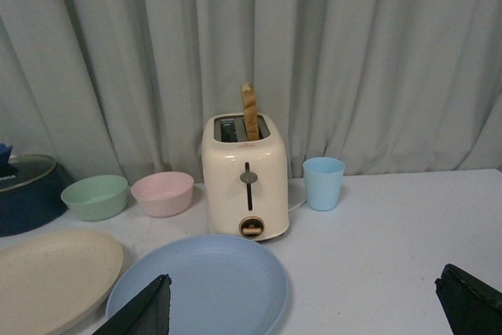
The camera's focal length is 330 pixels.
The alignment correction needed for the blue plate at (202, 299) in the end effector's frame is 90 mm left and 257 mm down.
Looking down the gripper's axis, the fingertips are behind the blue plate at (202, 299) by 235 mm.
